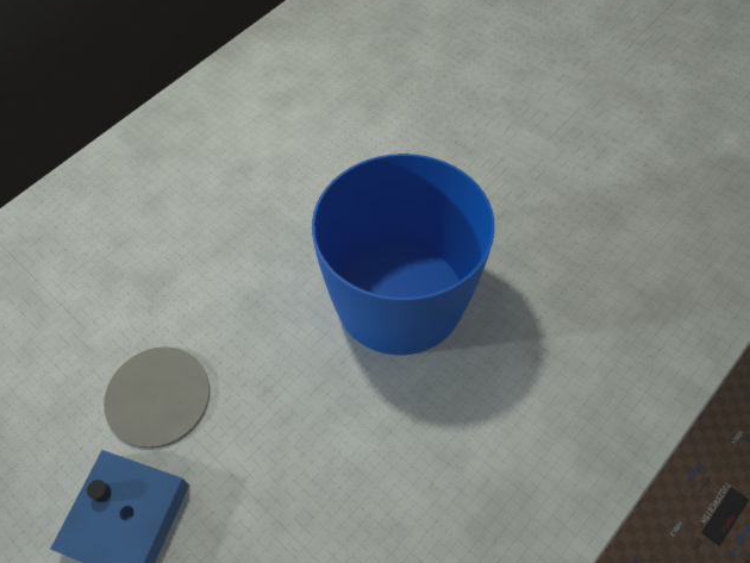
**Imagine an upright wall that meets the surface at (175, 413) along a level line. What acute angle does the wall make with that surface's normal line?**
approximately 0 degrees

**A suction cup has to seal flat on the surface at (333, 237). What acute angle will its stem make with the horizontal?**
approximately 6 degrees

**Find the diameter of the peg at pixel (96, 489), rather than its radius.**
approximately 1.6 cm

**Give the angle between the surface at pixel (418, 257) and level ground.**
approximately 0 degrees

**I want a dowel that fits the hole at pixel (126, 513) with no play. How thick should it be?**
approximately 1.2 cm

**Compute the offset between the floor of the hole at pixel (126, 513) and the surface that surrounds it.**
approximately 1.2 cm

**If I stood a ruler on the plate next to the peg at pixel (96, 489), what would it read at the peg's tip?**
approximately 1.4 cm

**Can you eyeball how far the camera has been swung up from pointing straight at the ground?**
approximately 32 degrees

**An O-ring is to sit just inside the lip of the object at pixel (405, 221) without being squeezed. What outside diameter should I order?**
approximately 14.5 cm

